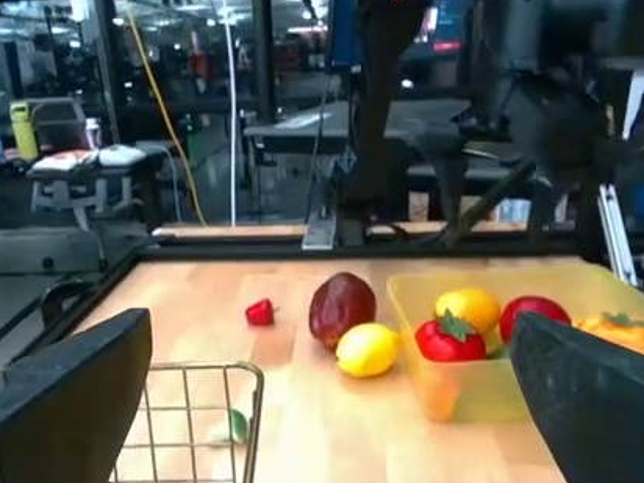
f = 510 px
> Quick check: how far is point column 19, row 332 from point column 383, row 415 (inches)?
88.6 in
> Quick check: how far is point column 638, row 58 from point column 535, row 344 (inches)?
12.4 in
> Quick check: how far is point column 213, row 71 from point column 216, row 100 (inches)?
7.5 in
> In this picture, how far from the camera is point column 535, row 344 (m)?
0.102 m
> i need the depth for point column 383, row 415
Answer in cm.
47.4 cm
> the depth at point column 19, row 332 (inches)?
86.4 in
